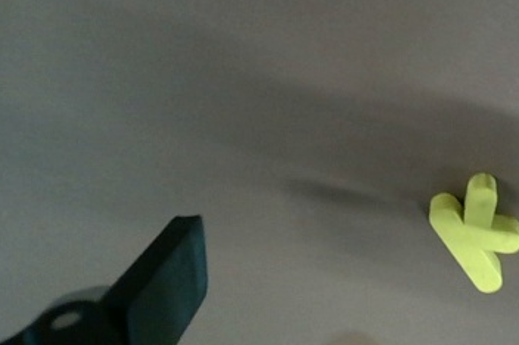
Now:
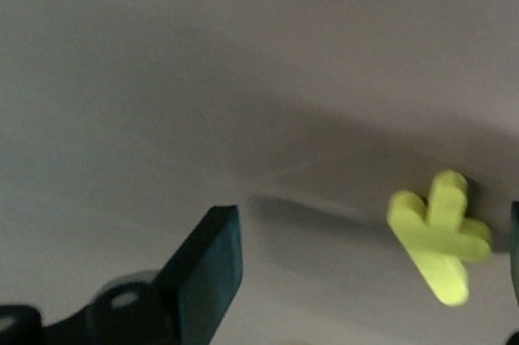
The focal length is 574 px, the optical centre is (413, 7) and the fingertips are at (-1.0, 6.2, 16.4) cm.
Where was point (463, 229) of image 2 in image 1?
[496, 224]
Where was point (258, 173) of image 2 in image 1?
[291, 159]
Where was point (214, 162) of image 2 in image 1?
[251, 148]
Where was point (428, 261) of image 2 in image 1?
[465, 254]
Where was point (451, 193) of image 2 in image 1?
[484, 194]
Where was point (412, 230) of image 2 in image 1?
[449, 227]
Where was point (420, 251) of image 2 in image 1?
[458, 245]
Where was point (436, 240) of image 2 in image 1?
[471, 235]
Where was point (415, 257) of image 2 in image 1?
[453, 250]
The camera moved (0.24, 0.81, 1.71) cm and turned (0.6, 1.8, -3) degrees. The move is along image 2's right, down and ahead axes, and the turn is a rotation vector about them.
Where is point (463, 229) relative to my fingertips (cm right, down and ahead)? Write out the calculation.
Same point in image 1: (496, 224)
Lens distortion: small
With the camera's turn undone = (496, 224) rotated by (-0.6, -1.8, 3) degrees = (466, 234)
Disparity in y = 234 − 229 = 5 px, too small to triangulate
Depth by eye ≈ 14.9 cm
Right of the camera = (x − centre x) × depth / focal length = (463 − 413) × 14.9 / 574 = 1.3 cm
Down from the camera = (y − centre y) × depth / focal length = (229 − 7) × 14.9 / 574 = 5.8 cm
From the fingertips = (right, down, depth) − fingertips = (1.3, 5.8, 14.9) − (-1.0, 6.2, 16.4) = (2.3, -0.4, -1.5) cm
Between the fingers? maybe
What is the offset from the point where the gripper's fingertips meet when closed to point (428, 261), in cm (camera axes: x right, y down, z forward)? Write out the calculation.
Same point in image 1: (465, 254)
Lens distortion: small
With the camera's turn undone = (465, 254) rotated by (-0.6, -1.8, 3) degrees = (434, 263)
Disparity in x = 434 − 428 = 6 px, too small to triangulate
Depth by eye ≈ 15.1 cm
Right of the camera = (x − centre x) × depth / focal length = (428 − 413) × 15.1 / 574 = 0.4 cm
Down from the camera = (y − centre y) × depth / focal length = (261 − 7) × 15.1 / 574 = 6.7 cm
From the fingertips = (right, down, depth) − fingertips = (0.4, 6.7, 15.1) − (-1.0, 6.2, 16.4) = (1.4, 0.5, -1.3) cm
Between the fingers? yes
